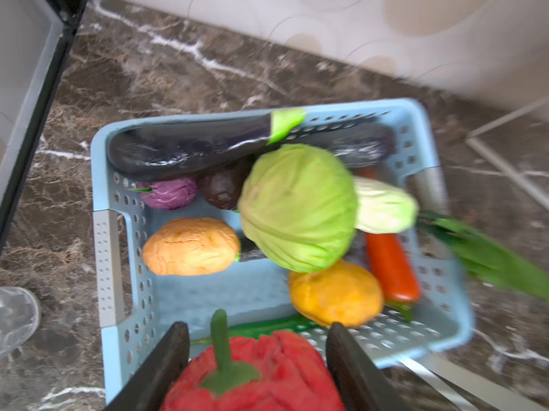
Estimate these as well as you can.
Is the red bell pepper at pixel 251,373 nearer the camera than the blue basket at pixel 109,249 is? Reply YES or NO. YES.
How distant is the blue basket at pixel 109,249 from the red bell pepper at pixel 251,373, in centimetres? Just about 15.1 cm.
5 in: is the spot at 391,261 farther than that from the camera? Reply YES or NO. YES.
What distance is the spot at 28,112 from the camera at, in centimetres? That's 27.7 cm.
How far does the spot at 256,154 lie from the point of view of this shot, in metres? The depth is 0.200 m.
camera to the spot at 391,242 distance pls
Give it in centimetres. Close to 25.4 cm.
